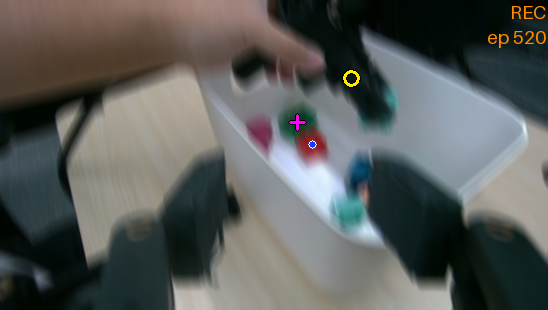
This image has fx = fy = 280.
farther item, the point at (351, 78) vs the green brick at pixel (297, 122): the green brick at pixel (297, 122)
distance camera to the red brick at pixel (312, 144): 0.363 metres
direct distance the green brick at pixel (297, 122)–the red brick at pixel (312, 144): 0.045 metres
